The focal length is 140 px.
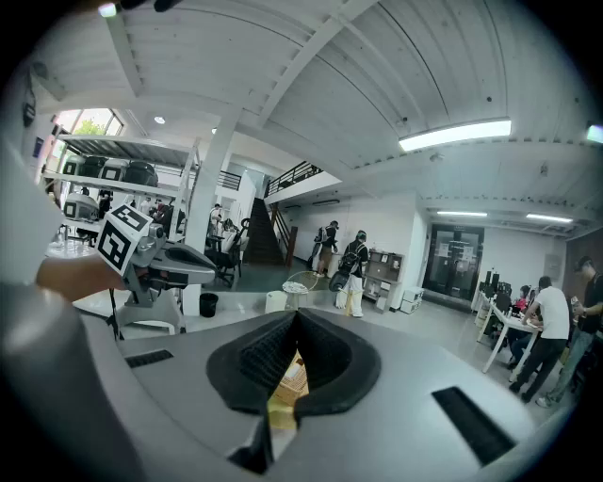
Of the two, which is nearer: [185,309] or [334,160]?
[185,309]

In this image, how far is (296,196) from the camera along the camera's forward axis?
464.9cm

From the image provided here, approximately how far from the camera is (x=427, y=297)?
3.562 metres

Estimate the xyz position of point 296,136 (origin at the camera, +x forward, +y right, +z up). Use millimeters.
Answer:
(2005, -51, 1667)

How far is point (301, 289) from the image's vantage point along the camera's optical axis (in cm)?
214.9

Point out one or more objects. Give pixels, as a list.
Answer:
- box (287, 377)

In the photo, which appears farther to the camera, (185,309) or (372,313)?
(372,313)

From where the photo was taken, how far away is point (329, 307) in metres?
2.695

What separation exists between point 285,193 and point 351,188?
8.199ft

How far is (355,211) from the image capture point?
13.259ft

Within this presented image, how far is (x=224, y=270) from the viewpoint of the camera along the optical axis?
2.392 m

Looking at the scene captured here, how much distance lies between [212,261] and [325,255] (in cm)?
295.7

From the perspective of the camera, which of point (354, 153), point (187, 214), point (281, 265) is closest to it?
point (187, 214)

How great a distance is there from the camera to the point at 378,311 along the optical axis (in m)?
2.687

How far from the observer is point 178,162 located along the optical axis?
120.9 centimetres

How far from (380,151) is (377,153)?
93 mm

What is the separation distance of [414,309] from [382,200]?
9.419 ft

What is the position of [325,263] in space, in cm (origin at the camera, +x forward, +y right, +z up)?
(408.9, 75.9, -69.3)
